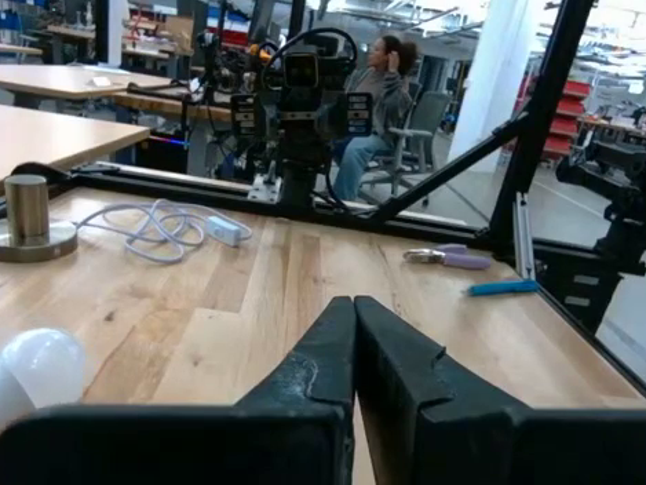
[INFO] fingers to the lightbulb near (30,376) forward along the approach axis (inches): 4.8
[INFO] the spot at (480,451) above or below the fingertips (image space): below
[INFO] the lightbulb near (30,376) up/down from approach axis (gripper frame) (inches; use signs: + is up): -4.4
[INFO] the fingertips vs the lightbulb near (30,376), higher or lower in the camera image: higher
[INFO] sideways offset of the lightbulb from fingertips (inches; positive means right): -7.1
